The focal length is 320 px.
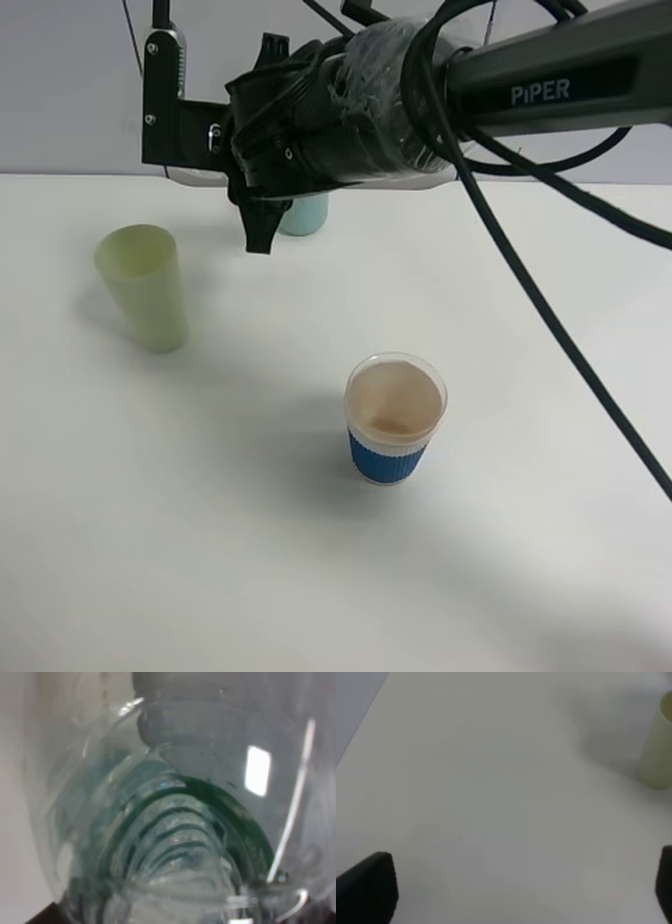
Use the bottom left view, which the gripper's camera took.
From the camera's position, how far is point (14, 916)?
0.656 ft

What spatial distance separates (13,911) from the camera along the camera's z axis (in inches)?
7.86

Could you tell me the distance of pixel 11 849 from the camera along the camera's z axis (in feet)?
0.650
